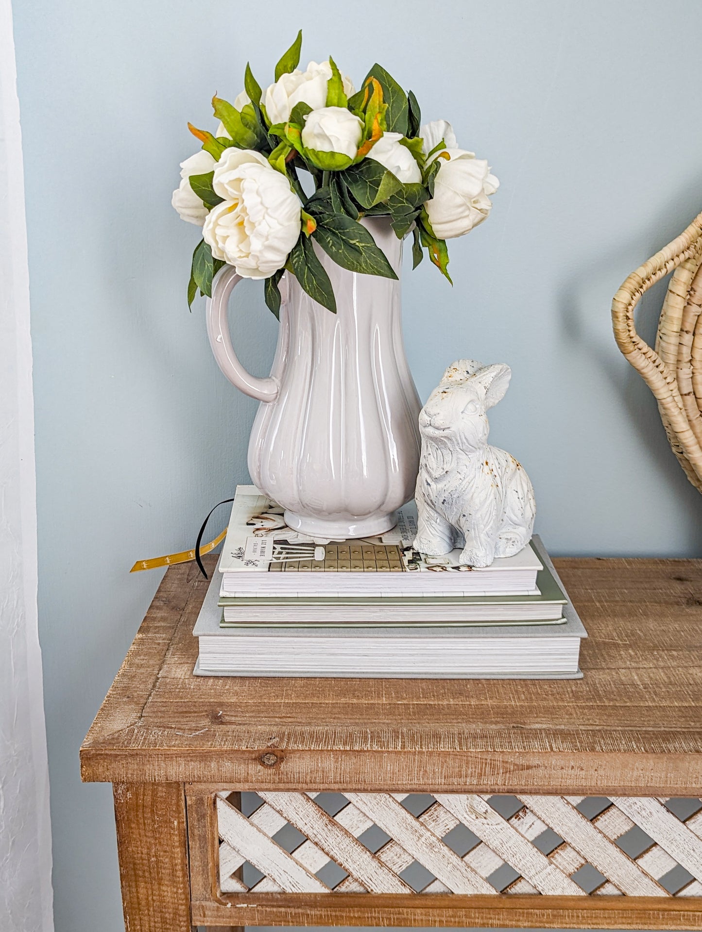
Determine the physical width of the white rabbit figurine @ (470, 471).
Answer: 71 mm
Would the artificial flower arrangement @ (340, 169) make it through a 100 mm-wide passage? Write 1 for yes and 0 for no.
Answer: 0
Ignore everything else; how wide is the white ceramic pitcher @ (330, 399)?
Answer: 128 mm
